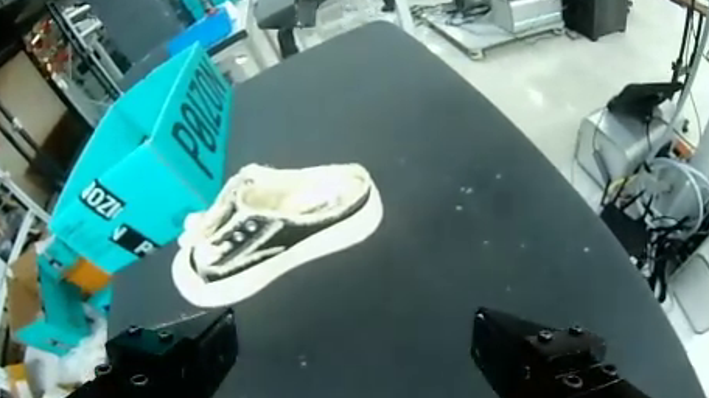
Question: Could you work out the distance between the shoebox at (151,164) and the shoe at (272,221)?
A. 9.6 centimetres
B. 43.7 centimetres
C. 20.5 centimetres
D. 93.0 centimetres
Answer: C

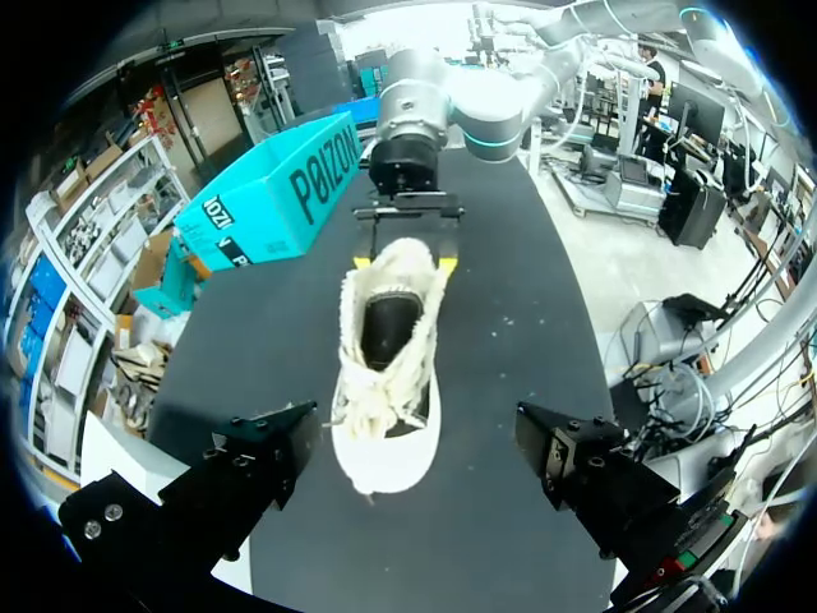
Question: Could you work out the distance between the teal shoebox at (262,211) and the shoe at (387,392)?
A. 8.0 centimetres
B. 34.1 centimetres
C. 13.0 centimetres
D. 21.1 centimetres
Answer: B

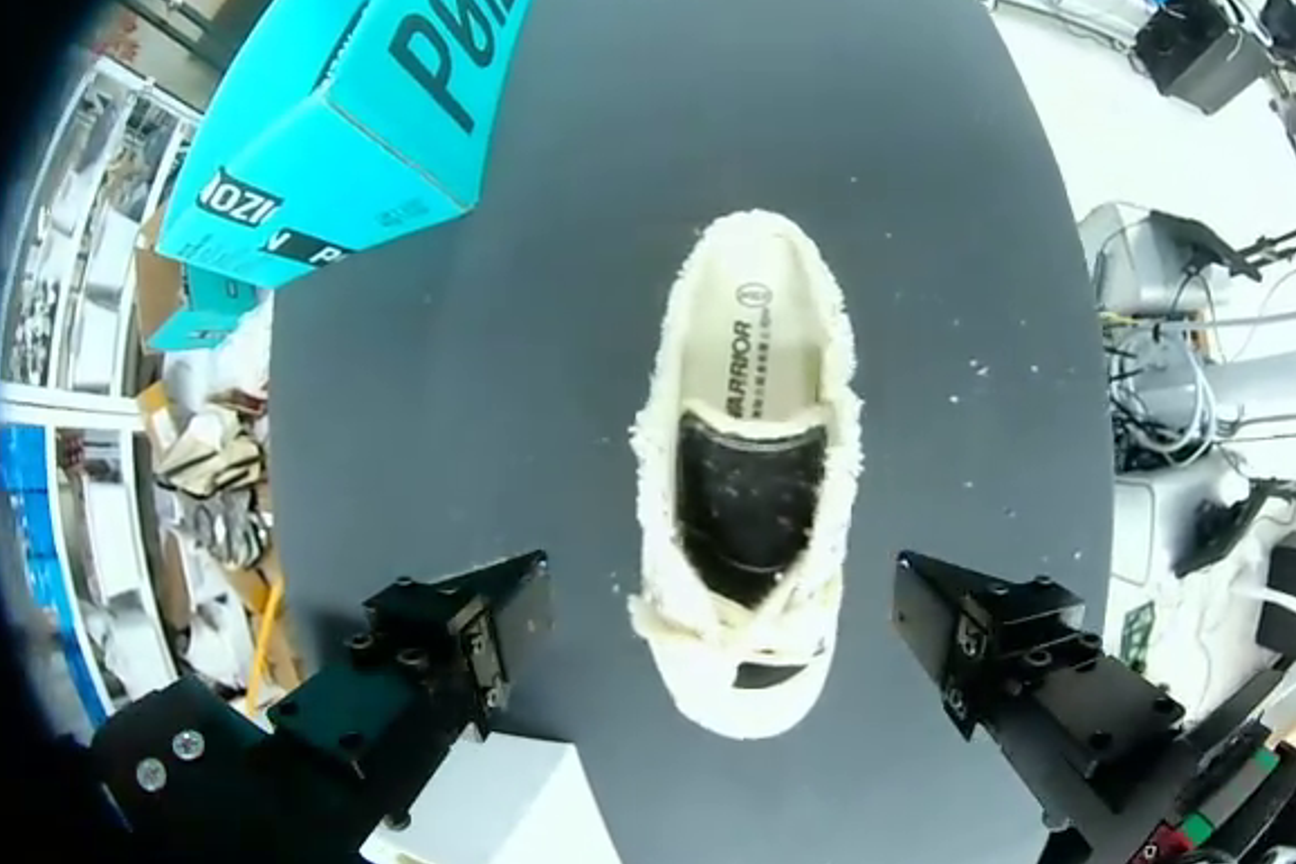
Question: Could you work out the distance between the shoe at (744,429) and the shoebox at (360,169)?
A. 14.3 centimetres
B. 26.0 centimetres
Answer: B

